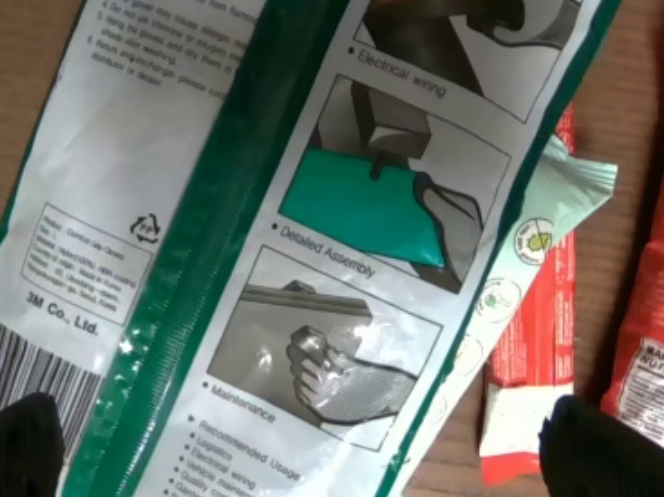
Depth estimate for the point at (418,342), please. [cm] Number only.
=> 15.3
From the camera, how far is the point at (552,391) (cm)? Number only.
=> 19.2
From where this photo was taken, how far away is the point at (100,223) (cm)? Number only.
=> 15.5
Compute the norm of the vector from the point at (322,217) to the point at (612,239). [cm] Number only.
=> 10.5
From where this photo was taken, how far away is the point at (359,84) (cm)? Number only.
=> 14.4
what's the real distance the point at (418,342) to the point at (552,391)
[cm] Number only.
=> 6.5
